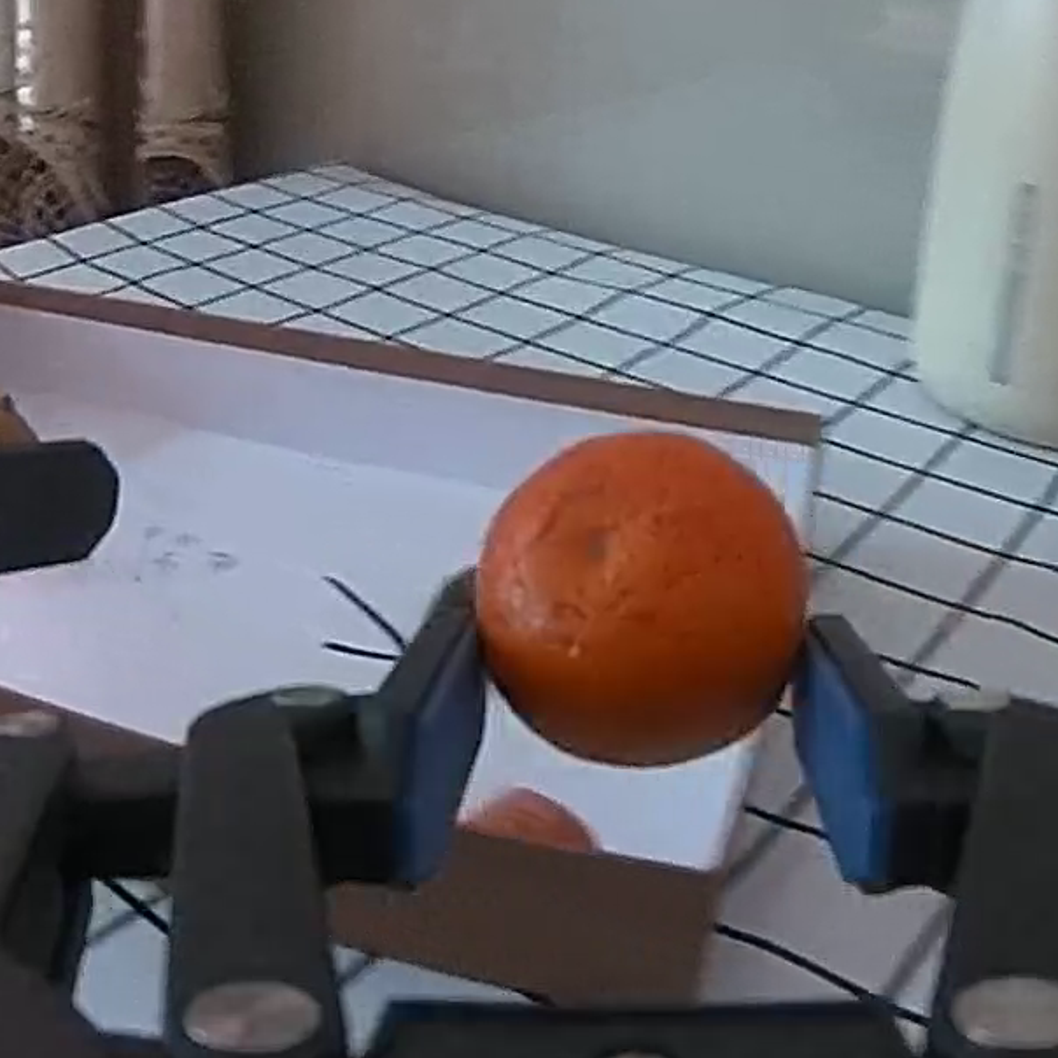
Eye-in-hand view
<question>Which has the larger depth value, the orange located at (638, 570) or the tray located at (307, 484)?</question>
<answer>the tray</answer>
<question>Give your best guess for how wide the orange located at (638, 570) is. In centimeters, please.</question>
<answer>3.6 centimeters</answer>
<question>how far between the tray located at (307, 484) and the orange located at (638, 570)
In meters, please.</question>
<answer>0.322 meters</answer>
